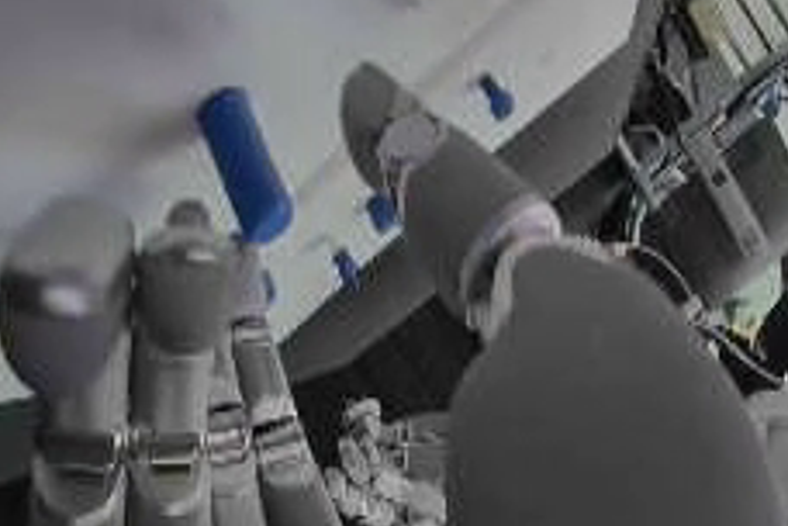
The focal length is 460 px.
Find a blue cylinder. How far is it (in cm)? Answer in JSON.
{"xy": [260, 205], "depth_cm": 12.3}
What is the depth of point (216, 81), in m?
0.14
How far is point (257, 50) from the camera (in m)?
0.14
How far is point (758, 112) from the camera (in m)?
1.17
